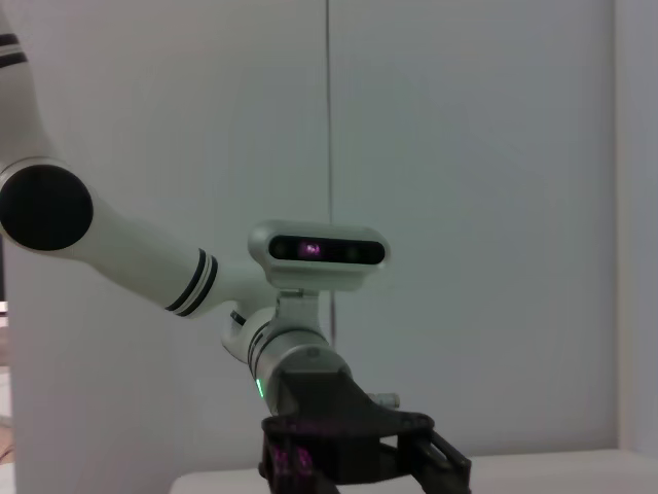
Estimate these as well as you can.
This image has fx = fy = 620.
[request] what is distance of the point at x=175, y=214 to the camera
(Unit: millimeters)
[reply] 756 millimeters or so.
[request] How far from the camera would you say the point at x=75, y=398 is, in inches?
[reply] About 28.5 inches from the camera.
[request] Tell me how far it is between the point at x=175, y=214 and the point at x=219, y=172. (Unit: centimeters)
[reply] I get 7.4 centimeters.
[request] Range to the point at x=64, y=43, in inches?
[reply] I'd say 28.7 inches.
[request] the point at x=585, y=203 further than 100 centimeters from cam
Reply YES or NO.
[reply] NO
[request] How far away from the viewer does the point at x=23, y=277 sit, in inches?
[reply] Roughly 27.8 inches from the viewpoint.
